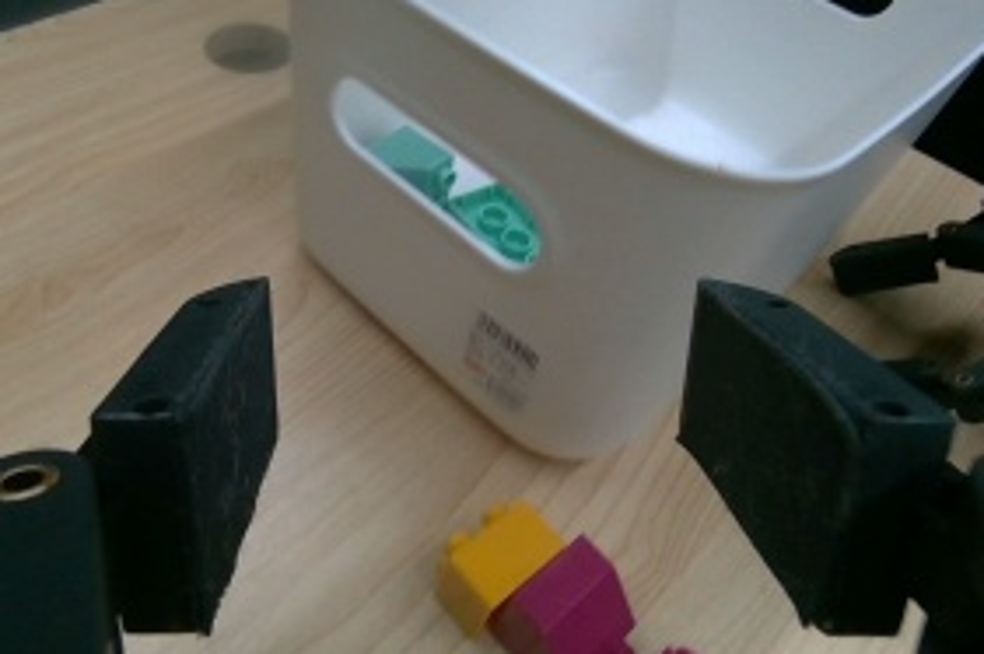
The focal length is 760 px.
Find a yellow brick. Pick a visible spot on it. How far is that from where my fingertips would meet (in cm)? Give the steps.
Where the fingertips would meet: at (471, 345), depth: about 11.4 cm
Yellow brick: at (502, 557), depth: about 22.1 cm
Ahead = object depth - fingertip depth = 22.1 - 11.4 = 10.7 cm
Right of the fingertips: about 1.8 cm
Down from the fingertips: about 6.9 cm
Straight-line distance = sqrt(ahead^2 + right^2 + down^2) = sqrt(10.7^2 + 1.8^2 + 6.9^2) = 12.9 cm
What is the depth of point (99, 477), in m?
0.071
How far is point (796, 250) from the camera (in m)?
0.212
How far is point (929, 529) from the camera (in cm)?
6.7
